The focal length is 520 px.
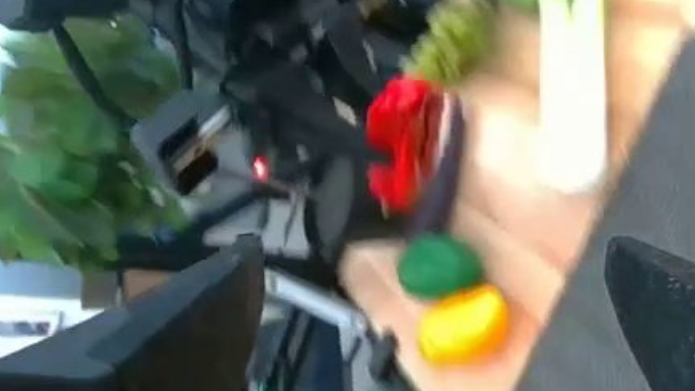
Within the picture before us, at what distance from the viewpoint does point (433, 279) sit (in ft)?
1.580

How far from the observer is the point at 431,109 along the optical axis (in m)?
0.227

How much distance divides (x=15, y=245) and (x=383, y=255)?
1.255ft

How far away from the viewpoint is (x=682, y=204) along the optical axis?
0.335m

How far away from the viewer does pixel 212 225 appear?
66.0cm

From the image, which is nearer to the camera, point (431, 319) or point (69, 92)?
point (69, 92)

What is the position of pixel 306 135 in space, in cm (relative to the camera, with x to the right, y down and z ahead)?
(-2.1, -3.2, 27.6)

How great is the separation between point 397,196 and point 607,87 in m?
0.237

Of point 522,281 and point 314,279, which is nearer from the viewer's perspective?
point 522,281

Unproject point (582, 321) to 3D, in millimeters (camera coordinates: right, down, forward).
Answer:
(182, 97, 391)

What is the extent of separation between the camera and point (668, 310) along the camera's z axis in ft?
0.273

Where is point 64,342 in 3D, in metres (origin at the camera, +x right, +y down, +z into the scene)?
(-0.034, 0.018, 0.067)

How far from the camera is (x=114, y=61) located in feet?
1.329

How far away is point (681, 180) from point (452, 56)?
10.45 inches

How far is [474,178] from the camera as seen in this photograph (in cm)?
52.8

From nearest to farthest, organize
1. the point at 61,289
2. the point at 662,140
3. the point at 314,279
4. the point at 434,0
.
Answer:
the point at 662,140
the point at 434,0
the point at 314,279
the point at 61,289

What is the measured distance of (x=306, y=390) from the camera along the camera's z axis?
138.2cm

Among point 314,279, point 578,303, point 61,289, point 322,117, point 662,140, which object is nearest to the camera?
point 322,117

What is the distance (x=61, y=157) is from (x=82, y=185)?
23 mm

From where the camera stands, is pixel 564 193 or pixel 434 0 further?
pixel 434 0

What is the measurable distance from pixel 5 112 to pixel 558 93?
1.340 ft

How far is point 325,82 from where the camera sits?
0.305m
